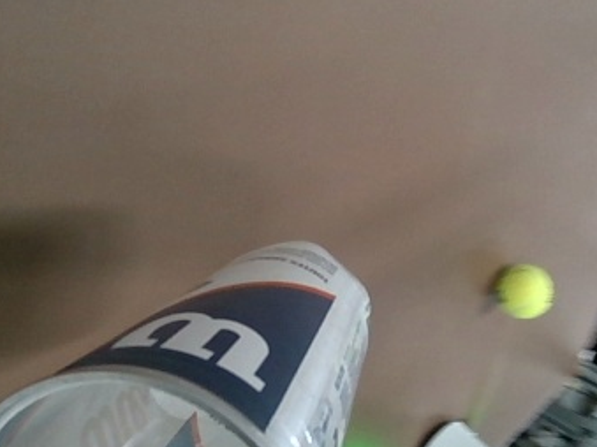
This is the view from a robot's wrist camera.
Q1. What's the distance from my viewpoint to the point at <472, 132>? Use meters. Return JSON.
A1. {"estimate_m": 0.651}

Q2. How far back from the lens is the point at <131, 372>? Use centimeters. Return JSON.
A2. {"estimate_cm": 14.4}

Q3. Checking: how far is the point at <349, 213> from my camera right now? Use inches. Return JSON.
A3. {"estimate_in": 21.4}

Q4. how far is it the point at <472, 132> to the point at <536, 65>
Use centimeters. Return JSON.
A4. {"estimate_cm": 12.4}

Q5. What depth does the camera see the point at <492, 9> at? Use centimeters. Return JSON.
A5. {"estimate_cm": 59.2}

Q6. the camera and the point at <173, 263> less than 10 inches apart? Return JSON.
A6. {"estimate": false}

